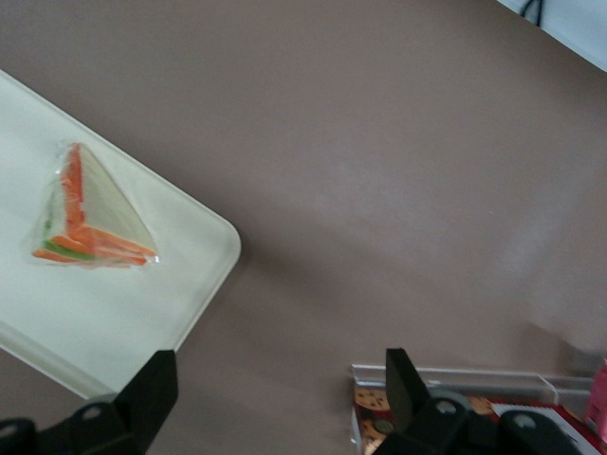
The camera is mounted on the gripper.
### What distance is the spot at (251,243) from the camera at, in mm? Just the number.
424

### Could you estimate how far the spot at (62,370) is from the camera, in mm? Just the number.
430

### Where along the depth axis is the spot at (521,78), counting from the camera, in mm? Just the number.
413

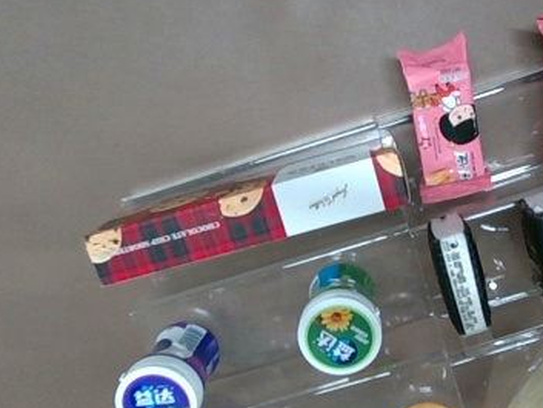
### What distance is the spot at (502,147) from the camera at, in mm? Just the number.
503

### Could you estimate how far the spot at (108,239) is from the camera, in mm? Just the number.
452

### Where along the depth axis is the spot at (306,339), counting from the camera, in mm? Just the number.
383

